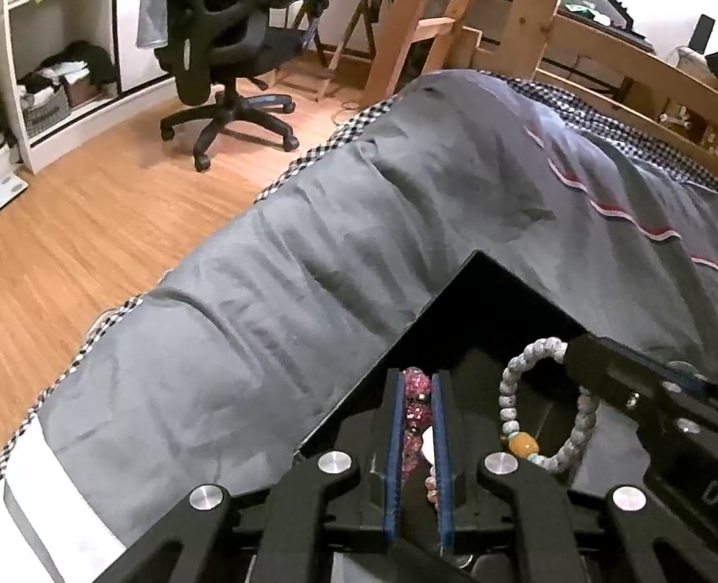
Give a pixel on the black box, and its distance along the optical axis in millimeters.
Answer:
[484,278], 256 millimeters

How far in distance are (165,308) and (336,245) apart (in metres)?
0.116

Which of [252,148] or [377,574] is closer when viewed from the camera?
[377,574]

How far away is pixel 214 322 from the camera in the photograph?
0.742 feet

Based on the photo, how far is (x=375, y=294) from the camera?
27.2 centimetres

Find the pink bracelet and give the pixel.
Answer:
(415, 421)

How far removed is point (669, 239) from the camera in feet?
1.237

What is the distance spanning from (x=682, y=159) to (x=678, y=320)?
1.887 feet

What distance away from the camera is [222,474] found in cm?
18.6

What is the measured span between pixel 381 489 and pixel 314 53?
2.543 meters

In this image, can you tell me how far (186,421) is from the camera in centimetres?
19.2

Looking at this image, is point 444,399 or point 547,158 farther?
point 547,158

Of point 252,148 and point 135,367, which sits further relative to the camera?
point 252,148

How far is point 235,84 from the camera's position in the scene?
1.399 m

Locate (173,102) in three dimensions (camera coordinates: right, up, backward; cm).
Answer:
(-95.3, 91.8, -174.4)

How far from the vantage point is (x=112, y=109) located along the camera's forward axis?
5.049 ft

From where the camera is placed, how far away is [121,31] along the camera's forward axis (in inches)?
54.48

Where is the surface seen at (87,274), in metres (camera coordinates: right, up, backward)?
(-0.789, 0.045, -0.995)

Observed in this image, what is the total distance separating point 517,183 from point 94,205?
54.63 inches
